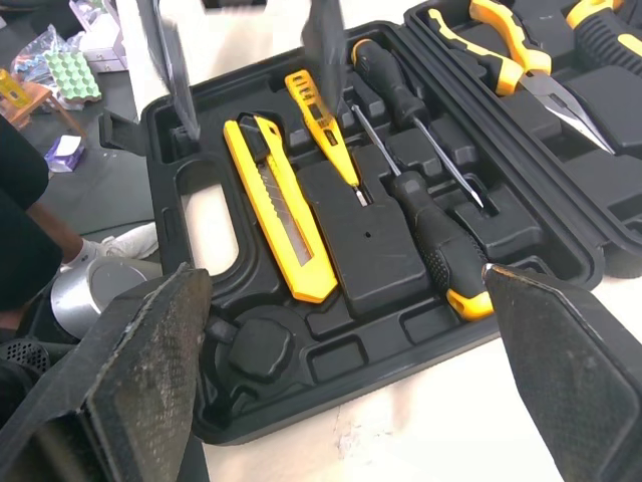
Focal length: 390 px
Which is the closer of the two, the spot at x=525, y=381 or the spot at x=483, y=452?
the spot at x=525, y=381
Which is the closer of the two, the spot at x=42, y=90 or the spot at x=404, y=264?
the spot at x=404, y=264
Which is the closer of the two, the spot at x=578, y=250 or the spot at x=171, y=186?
the spot at x=578, y=250
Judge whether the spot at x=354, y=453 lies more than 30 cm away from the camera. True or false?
false
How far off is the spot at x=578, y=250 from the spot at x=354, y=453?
12.9 cm
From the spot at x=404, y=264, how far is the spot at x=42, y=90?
158.4 cm
